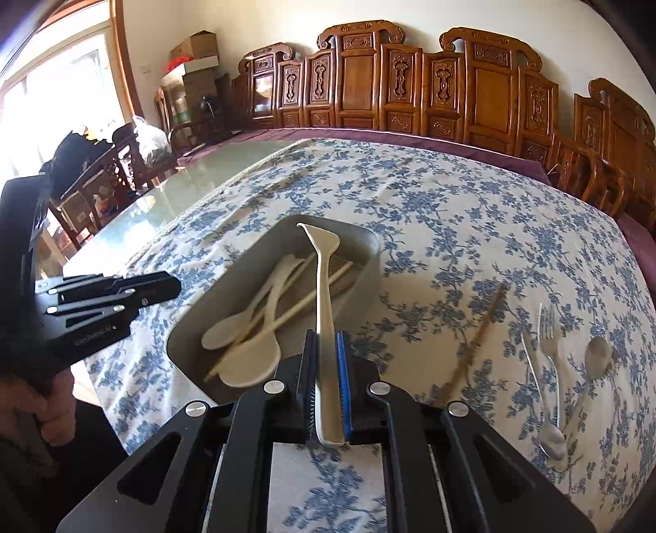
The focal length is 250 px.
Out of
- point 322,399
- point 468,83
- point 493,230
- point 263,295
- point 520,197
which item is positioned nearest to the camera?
point 322,399

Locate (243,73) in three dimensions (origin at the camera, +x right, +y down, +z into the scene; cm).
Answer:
(-61.3, -150.1, 133.5)

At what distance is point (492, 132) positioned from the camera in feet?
2.766

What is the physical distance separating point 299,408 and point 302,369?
0.74 inches

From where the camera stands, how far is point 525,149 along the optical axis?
0.783m

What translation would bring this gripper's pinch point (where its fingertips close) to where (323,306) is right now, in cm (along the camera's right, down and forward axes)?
(-0.3, -2.0, 1.2)

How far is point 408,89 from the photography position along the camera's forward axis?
95.1cm

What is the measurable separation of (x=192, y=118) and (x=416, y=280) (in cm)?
193.0

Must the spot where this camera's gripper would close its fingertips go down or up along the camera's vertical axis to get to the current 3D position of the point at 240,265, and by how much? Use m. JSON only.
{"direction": "up", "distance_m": 0.048}

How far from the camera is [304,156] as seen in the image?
0.583 metres

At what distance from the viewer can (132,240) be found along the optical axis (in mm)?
430

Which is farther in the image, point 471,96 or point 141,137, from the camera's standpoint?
point 141,137

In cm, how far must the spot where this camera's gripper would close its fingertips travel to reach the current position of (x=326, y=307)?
2.3

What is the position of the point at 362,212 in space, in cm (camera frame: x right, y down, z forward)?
(5.4, -9.6, 37.0)

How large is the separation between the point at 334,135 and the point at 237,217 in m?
0.953

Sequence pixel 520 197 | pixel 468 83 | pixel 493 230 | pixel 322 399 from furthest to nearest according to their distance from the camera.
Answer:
pixel 468 83 > pixel 520 197 > pixel 493 230 > pixel 322 399

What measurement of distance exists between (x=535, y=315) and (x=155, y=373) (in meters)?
0.422

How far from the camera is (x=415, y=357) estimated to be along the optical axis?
0.672 ft

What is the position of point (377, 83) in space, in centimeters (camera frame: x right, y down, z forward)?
(26.6, -100.3, 100.8)

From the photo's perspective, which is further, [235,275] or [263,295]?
[263,295]

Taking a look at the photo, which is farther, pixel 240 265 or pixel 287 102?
pixel 287 102

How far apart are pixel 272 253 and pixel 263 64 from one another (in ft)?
5.749

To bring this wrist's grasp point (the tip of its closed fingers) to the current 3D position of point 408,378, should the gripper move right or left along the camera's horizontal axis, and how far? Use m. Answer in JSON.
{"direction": "right", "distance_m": 0.068}

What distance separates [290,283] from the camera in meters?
0.279

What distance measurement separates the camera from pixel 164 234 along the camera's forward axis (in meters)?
0.414

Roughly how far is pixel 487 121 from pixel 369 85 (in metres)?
0.630

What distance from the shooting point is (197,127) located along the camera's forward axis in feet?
4.522
